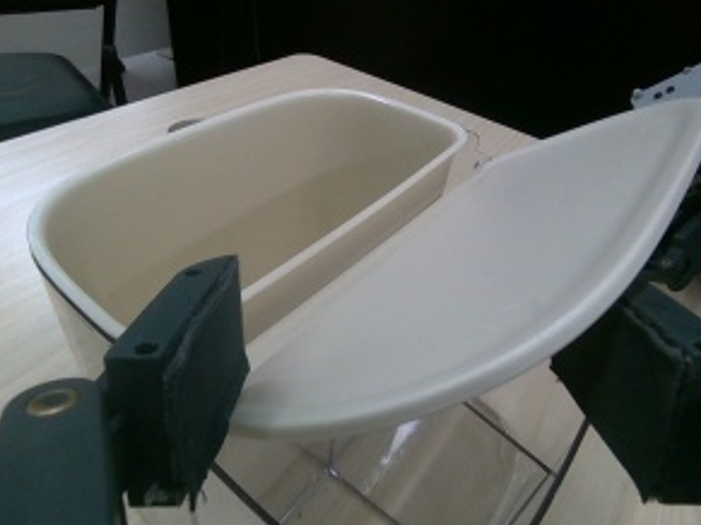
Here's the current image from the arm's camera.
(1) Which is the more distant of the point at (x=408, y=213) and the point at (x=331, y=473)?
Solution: The point at (x=331, y=473)
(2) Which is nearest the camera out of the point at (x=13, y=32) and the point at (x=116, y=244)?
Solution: The point at (x=116, y=244)
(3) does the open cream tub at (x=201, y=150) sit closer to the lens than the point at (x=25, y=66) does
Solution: Yes
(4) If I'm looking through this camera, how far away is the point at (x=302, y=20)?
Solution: 114.5 centimetres
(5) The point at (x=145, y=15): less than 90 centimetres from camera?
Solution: No
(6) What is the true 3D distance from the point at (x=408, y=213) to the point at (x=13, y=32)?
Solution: 178.4 centimetres
